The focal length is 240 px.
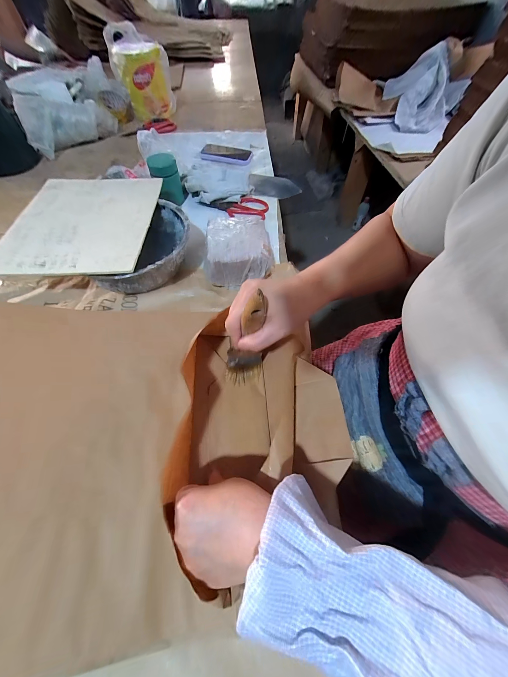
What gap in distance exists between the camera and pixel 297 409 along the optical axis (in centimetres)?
31.3

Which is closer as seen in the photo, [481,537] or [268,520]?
[268,520]

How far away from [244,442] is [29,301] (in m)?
0.465

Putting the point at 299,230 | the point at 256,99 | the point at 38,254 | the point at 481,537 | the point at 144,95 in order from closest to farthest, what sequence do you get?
the point at 481,537 → the point at 38,254 → the point at 144,95 → the point at 256,99 → the point at 299,230

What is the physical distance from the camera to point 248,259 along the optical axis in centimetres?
40.8

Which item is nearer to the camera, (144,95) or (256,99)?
(144,95)

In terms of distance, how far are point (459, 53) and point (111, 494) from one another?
7.082ft

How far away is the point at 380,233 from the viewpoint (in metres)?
0.313

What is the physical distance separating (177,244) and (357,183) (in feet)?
5.060

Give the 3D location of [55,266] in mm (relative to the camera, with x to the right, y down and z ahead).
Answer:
(-309, -112, 373)

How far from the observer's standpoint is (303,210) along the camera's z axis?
5.424ft

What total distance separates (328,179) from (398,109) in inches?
30.33

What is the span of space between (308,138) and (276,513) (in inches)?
104.43

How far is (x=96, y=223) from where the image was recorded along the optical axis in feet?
1.421

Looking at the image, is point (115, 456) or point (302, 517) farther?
point (115, 456)

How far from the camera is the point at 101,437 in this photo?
0.903 feet

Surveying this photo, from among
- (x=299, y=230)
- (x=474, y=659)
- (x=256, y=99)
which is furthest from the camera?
(x=299, y=230)

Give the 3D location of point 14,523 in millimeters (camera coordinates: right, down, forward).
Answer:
(-216, 166, 216)

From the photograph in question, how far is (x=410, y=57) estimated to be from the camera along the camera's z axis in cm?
147.2

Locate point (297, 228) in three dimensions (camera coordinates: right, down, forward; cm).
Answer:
(28.8, -73.9, 160.3)

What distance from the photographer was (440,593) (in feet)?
0.487

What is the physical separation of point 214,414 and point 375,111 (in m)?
1.682

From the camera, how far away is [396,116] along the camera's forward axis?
3.819 feet
